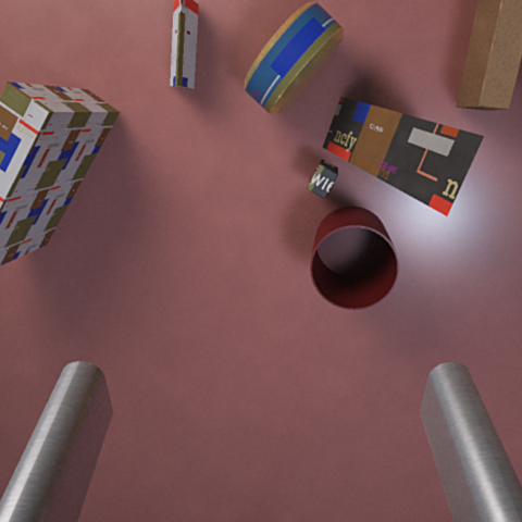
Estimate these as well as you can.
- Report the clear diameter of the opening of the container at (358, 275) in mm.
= 66
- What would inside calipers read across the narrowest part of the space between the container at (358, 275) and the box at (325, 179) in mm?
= 20
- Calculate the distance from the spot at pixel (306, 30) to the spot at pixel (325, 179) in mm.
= 112
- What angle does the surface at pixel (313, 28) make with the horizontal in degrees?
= 36
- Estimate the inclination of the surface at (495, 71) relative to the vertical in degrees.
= 90
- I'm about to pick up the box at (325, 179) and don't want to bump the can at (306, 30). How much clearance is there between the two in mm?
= 53
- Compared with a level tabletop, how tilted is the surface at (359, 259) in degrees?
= 0
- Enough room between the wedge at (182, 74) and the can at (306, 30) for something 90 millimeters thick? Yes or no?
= no
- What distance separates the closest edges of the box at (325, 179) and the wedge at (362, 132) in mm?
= 9
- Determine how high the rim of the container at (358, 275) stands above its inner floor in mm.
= 84
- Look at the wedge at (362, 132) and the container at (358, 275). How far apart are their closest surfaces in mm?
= 38
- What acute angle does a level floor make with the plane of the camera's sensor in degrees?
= 18
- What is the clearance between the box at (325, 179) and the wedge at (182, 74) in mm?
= 131
